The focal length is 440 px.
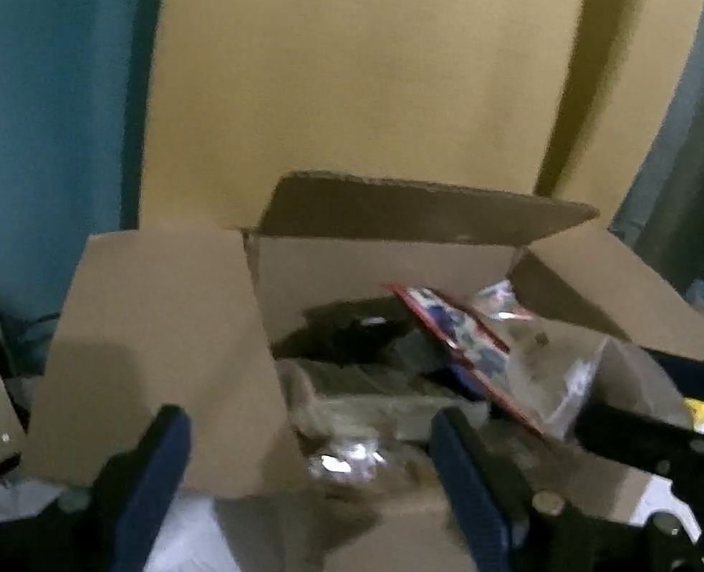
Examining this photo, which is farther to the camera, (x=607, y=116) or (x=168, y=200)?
(x=607, y=116)

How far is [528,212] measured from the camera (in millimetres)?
307

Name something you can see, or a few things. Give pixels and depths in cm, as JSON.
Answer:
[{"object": "open cardboard box", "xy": [152, 358], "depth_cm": 18.1}]

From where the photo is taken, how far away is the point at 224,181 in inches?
10.93

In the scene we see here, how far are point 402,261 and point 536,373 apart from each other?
0.228 metres

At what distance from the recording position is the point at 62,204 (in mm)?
250

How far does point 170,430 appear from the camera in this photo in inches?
3.81

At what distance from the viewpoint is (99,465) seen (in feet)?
0.415

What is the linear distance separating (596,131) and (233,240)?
1.020ft

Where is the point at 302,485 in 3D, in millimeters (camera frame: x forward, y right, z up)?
(143, -16, -70)

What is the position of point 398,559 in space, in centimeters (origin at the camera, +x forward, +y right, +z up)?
(15.4, 2.2, -11.0)

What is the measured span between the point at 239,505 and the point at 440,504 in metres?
0.156

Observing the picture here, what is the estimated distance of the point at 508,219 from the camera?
12.48 inches

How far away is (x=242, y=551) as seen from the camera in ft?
0.728

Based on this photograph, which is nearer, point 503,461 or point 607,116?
point 503,461

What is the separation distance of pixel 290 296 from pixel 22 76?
25.6 cm

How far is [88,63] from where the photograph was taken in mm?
214
